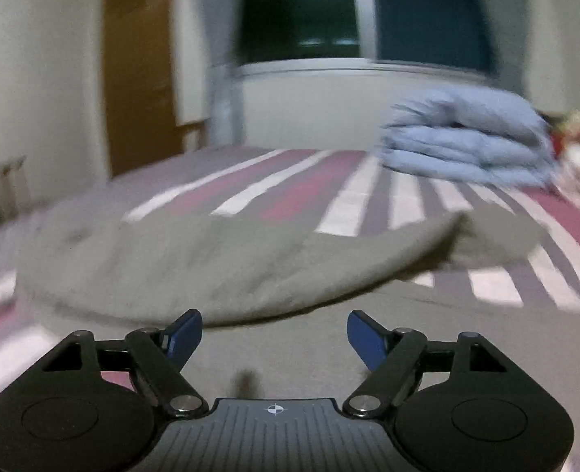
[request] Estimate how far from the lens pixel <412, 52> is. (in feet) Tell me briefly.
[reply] Its depth is about 4.4 ft.
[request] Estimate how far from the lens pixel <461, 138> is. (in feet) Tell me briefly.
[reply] Its depth is about 2.2 ft.
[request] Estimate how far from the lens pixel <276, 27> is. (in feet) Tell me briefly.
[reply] Its depth is about 5.0 ft.
